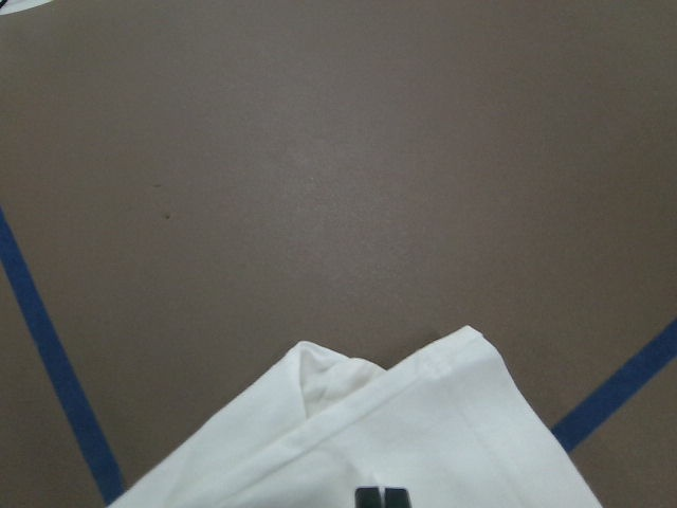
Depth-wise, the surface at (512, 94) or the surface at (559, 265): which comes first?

the surface at (559, 265)

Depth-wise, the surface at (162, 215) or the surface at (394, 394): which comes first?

the surface at (394, 394)

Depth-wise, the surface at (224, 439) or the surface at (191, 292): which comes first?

the surface at (224, 439)

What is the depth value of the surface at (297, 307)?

21.8 cm

